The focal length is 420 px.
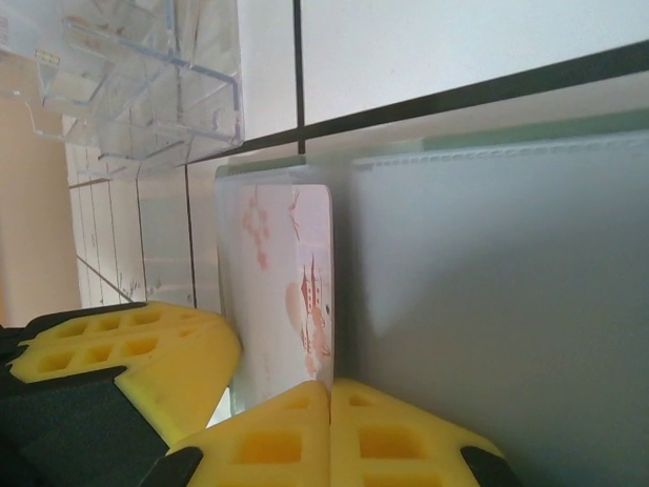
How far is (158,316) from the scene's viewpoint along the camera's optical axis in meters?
0.150

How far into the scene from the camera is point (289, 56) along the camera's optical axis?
123 millimetres

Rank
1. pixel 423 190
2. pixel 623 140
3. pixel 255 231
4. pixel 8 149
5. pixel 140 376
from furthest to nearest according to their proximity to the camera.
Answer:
pixel 8 149 > pixel 255 231 > pixel 140 376 > pixel 423 190 > pixel 623 140

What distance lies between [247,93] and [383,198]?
0.076m

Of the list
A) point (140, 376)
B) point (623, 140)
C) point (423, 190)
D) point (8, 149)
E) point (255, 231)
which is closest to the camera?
point (623, 140)

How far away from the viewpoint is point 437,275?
0.083 m

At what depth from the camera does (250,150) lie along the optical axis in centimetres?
14.7

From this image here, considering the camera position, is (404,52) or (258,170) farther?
(258,170)

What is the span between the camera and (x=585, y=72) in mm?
62

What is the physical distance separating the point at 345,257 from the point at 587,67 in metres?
0.061

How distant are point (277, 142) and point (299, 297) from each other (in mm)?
52

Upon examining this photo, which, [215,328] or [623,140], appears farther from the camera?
[215,328]

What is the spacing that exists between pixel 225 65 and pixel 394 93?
90mm

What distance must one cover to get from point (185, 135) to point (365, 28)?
0.406 ft

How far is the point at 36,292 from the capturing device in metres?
0.622

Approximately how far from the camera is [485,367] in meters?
0.077

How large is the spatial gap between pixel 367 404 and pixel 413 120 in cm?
5.9

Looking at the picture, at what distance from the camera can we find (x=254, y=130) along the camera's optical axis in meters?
0.144

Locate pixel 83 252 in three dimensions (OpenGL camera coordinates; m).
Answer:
(-0.320, -0.013, -0.546)

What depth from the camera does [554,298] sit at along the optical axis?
2.67 inches

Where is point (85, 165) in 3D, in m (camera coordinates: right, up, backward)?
(-0.258, 0.084, -0.446)

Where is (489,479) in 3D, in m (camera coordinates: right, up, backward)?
(0.022, -0.032, -0.055)
